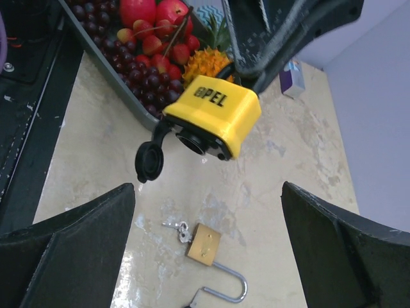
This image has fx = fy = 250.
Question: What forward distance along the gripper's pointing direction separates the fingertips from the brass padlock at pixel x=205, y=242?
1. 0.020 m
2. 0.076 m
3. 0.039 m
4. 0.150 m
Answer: 2

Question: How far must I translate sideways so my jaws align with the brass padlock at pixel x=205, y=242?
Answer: Left 0.007 m.

